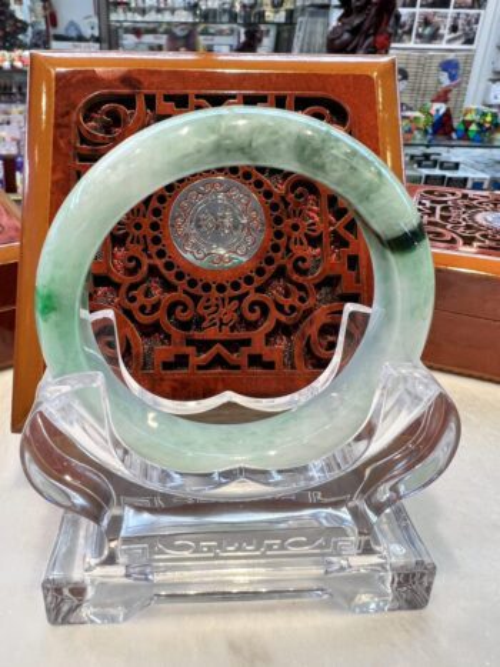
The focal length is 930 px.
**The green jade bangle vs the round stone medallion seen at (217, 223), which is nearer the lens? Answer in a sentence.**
Between the green jade bangle and the round stone medallion seen at (217, 223), the one more in the foreground is the green jade bangle.

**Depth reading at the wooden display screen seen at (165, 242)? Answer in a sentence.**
The depth of the wooden display screen seen at (165, 242) is 223 mm.

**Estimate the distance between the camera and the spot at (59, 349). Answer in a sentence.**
The picture puts the spot at (59, 349) at a depth of 176 mm.

